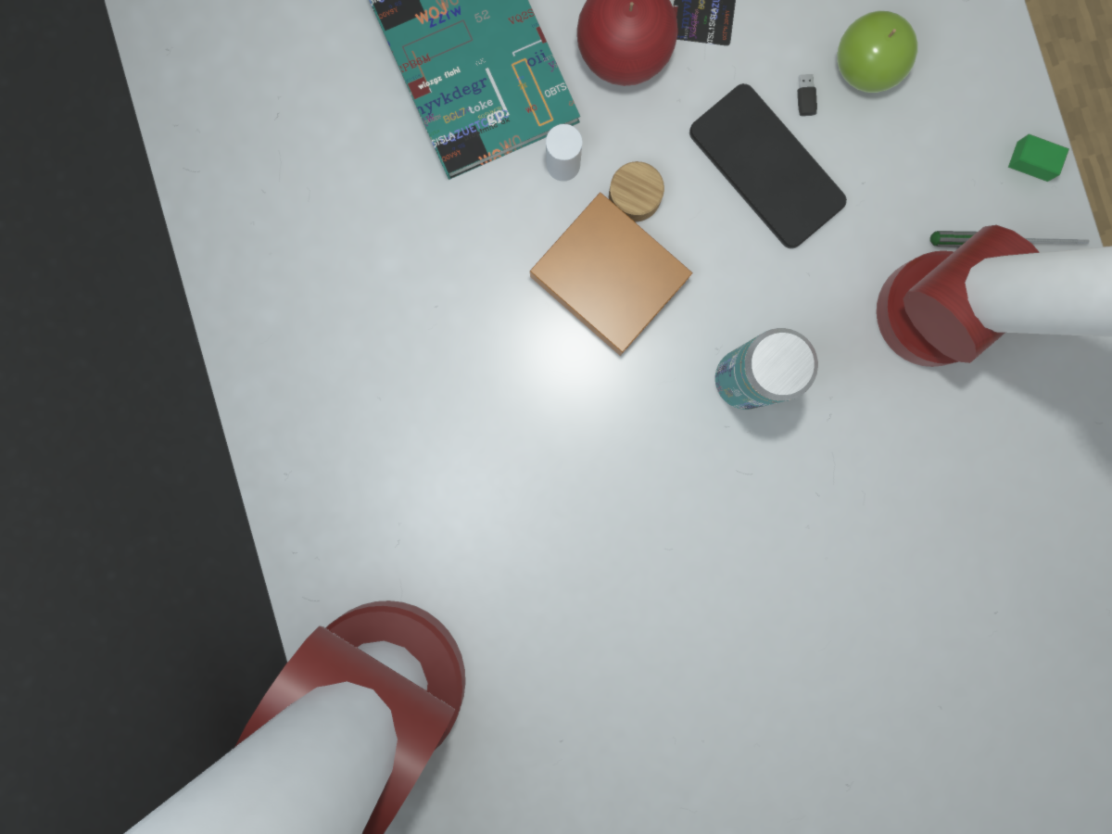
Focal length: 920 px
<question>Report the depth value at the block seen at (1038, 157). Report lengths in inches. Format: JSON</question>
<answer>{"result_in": 30.7}</answer>
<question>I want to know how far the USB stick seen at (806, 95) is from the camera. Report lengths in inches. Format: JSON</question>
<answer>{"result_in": 31.3}</answer>
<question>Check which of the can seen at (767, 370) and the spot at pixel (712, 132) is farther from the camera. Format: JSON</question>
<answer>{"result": "spot at pixel (712, 132)"}</answer>
